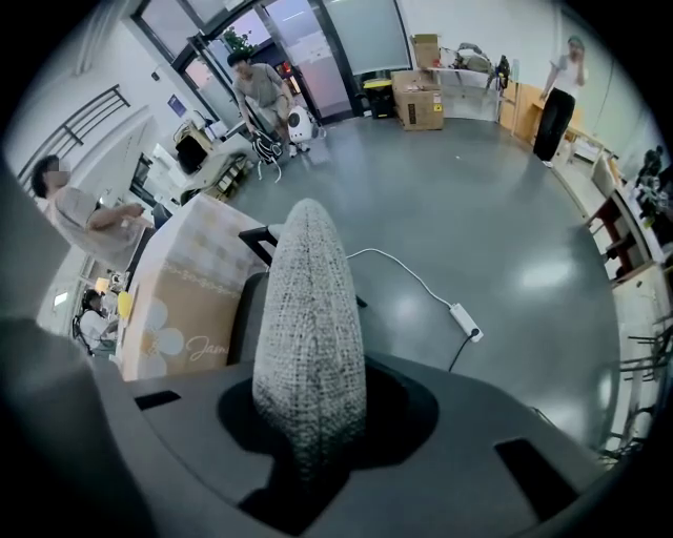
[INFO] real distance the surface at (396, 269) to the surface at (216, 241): 82.3 centimeters.
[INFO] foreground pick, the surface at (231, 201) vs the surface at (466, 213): The surface at (466, 213).
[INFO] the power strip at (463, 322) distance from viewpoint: 59.4 centimeters.
